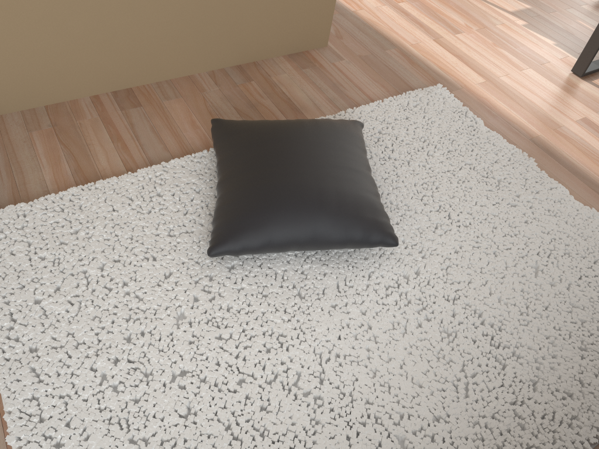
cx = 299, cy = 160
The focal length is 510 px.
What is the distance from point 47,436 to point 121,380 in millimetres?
186

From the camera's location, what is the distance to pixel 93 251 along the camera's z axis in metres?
1.54

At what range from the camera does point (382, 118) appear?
7.18ft

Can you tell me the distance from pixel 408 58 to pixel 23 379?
2.15 metres

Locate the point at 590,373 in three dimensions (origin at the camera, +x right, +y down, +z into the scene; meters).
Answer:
(0.82, 0.60, 1.45)

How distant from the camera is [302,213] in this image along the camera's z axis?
1542 mm

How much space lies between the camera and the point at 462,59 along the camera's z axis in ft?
8.95

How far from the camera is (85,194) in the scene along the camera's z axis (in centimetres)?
168

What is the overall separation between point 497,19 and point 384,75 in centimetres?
110

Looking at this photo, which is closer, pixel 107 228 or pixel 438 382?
pixel 438 382

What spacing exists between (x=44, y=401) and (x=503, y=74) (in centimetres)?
243

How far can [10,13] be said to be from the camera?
5.69ft

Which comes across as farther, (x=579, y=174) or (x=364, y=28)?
(x=364, y=28)

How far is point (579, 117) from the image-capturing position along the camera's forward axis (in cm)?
247

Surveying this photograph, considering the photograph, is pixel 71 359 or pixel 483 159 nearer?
pixel 71 359

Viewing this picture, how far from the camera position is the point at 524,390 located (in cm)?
139

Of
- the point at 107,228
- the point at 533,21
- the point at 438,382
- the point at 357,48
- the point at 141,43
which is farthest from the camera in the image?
the point at 533,21

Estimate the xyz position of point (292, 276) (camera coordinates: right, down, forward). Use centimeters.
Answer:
(-2, 35, 156)

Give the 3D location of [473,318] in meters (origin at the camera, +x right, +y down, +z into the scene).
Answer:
(0.52, 0.47, 1.53)

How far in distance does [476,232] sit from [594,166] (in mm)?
804

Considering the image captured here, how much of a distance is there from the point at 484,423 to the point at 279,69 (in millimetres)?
1660

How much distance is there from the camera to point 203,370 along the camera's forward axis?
1.31m

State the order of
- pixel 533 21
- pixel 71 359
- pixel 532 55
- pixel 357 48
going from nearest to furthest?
pixel 71 359, pixel 357 48, pixel 532 55, pixel 533 21
